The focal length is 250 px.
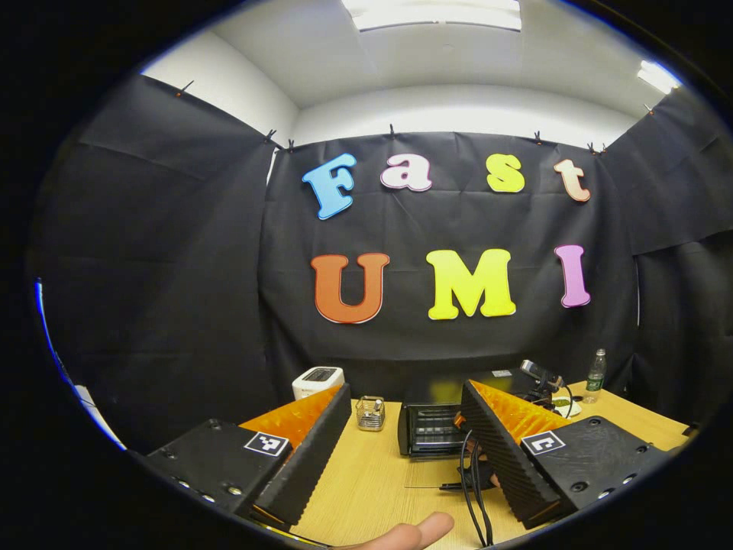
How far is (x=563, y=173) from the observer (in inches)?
29.98

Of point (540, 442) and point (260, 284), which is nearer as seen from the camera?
point (540, 442)

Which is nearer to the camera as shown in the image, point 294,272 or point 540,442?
point 540,442

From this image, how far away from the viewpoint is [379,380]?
800mm

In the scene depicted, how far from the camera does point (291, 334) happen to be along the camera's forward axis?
916 millimetres

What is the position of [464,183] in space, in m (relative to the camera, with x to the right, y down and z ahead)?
(0.409, -0.456, 0.927)

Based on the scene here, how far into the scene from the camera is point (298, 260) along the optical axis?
3.186 ft

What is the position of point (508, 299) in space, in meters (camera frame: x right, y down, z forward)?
(0.507, 0.102, 0.769)

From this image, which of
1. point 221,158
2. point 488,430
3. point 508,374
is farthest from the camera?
point 221,158

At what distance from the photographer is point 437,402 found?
1.336ft

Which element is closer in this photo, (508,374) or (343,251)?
(508,374)

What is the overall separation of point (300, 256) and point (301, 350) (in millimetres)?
423

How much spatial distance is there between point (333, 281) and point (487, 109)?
4.604ft

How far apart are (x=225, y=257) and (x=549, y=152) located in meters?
1.537

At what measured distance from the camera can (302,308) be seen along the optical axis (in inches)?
36.50

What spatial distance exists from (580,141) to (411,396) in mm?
1803

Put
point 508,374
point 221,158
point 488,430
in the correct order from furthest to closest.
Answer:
point 221,158 > point 508,374 > point 488,430

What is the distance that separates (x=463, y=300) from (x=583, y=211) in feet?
2.410

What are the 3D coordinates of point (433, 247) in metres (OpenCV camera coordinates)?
(0.251, -0.118, 0.893)

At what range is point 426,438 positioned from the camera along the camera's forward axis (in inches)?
17.22

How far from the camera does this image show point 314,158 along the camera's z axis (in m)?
1.079

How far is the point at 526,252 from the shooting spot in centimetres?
79.8

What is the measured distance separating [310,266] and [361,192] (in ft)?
1.347
